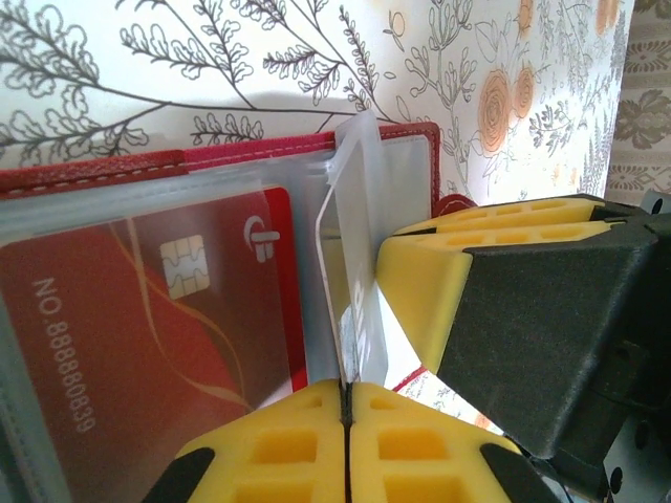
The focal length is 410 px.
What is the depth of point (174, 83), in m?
0.08
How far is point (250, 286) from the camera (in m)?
0.09
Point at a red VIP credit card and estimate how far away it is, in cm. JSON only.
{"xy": [157, 325], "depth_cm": 7.3}
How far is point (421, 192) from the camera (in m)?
0.15
